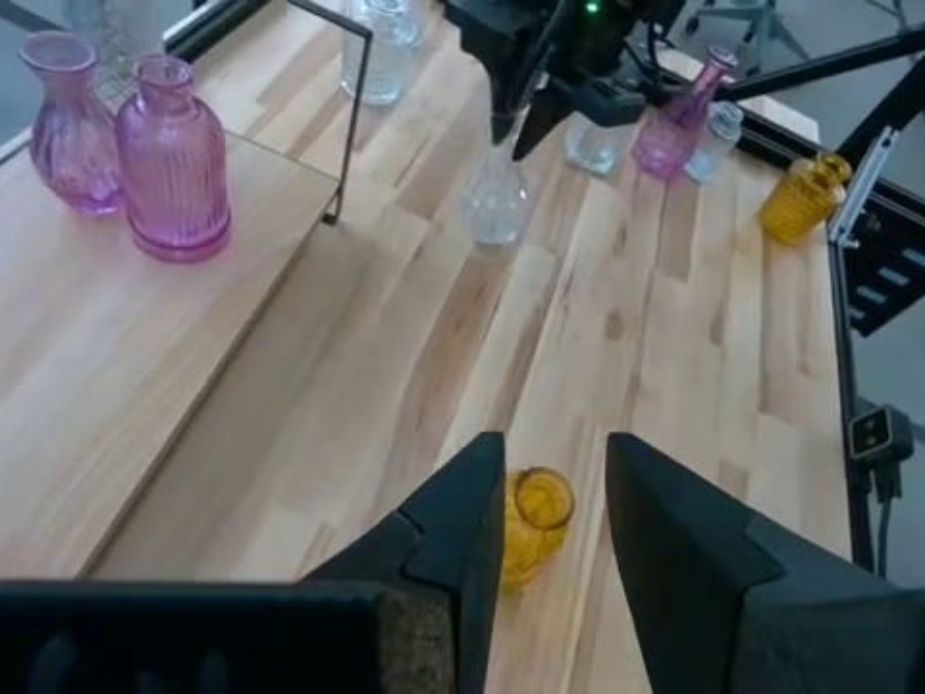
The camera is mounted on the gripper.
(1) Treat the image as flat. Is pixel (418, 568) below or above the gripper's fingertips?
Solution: In the image, pixel (418, 568) is below the gripper's fingertips.
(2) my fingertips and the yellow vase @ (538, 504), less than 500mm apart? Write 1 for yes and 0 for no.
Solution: 1
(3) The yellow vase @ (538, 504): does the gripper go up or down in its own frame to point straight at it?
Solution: You'd move down.
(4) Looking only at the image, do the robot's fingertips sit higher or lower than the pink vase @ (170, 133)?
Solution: The robot's fingertips are lower in the image.
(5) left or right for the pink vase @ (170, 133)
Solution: Left, that's it.
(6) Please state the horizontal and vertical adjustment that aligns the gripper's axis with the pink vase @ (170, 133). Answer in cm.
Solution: Go 20.8cm left and 5.2cm up.
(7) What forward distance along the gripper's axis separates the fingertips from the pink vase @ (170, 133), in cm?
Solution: 28.7cm from the fingertips.
